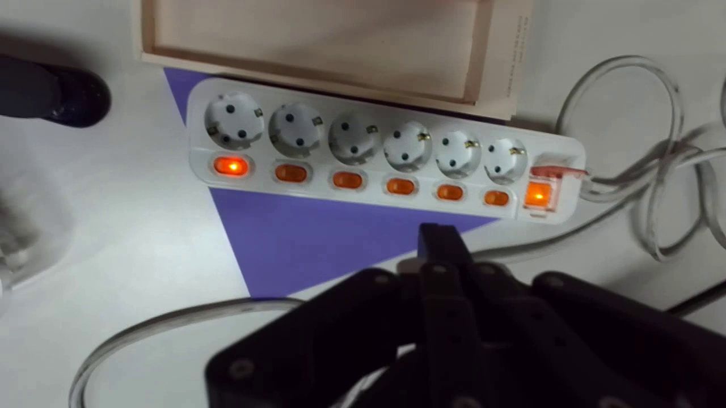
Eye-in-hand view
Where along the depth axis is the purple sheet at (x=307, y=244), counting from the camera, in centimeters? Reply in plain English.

The distance from the camera to the purple sheet at (x=307, y=244) is 36 centimeters.

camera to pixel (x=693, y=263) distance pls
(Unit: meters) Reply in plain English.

In camera coordinates, pixel (x=693, y=263) has a depth of 0.46 meters.

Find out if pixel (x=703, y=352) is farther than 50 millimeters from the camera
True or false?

true

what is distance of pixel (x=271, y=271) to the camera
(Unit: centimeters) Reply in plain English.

Pixel (x=271, y=271) sits 35 centimeters from the camera.

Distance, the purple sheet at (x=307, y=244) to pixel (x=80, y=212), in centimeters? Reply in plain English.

The distance of the purple sheet at (x=307, y=244) from pixel (x=80, y=212) is about 17 centimeters.

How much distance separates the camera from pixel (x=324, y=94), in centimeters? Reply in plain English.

The range from the camera to pixel (x=324, y=94) is 31 centimeters.

